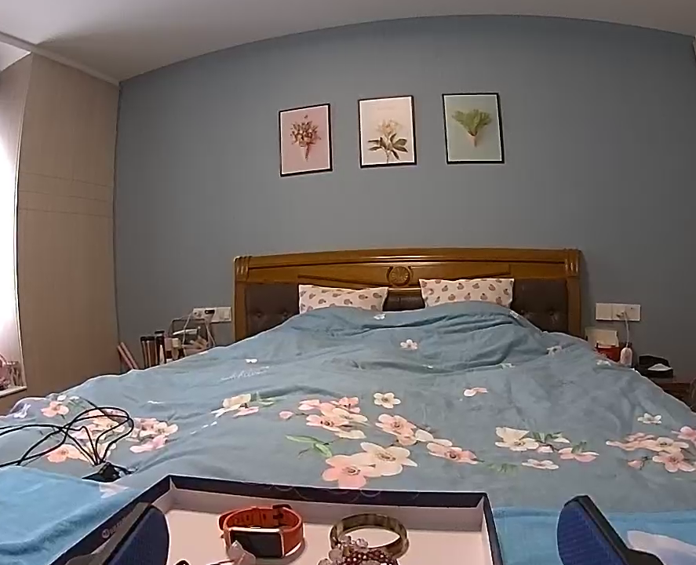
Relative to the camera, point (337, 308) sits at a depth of 225.3 centimeters.
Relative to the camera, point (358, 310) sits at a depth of 222.9 centimeters.
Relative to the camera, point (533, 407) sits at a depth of 104.5 centimeters.
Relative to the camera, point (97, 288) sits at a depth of 275.5 centimeters.
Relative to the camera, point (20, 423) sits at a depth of 92.0 centimeters.
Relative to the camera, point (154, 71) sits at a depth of 287.2 centimeters.
